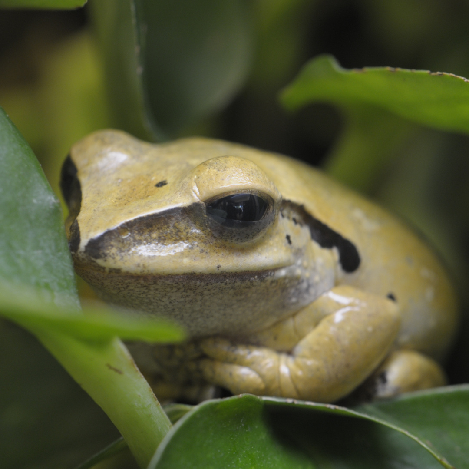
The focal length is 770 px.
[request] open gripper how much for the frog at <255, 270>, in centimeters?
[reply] 2.5
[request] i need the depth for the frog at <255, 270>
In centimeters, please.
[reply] 7.0
